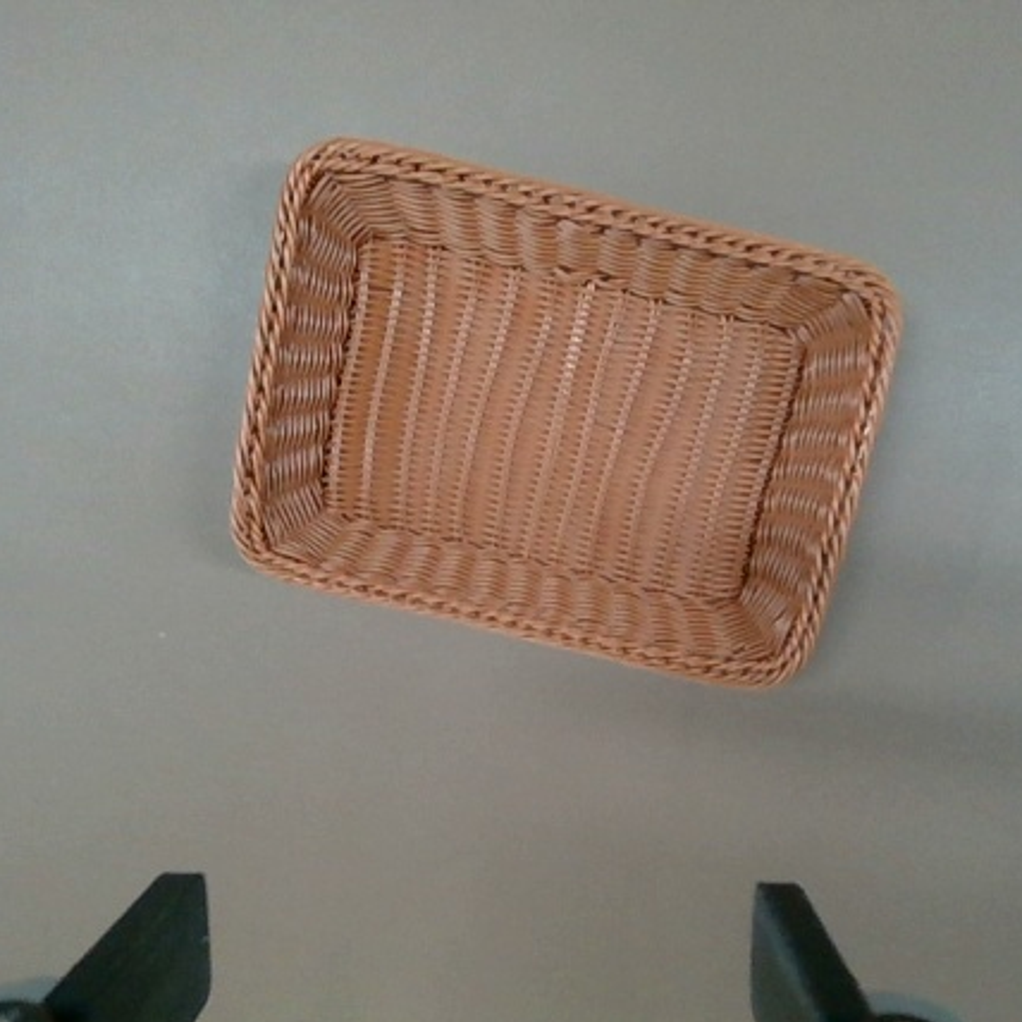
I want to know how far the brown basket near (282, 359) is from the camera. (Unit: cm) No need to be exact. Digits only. 53
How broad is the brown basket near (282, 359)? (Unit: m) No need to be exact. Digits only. 0.24
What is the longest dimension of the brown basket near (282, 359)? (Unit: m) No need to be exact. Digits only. 0.34
